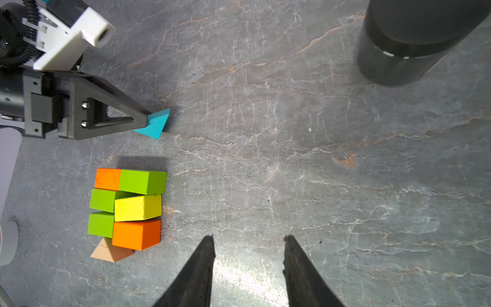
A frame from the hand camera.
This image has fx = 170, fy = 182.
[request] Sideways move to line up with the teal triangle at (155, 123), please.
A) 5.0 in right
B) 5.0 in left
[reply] B
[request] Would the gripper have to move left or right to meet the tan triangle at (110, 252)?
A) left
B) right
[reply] A
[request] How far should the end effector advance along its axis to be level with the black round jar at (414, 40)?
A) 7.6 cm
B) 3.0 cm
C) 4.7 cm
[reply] A
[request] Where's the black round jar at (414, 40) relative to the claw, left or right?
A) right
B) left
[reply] A
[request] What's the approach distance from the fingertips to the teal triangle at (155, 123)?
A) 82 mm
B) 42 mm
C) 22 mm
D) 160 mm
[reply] D
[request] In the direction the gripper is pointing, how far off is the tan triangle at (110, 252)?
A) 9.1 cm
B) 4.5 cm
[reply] A
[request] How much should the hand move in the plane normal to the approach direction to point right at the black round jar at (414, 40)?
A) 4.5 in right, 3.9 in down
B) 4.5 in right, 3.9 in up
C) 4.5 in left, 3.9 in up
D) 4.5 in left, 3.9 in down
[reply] B
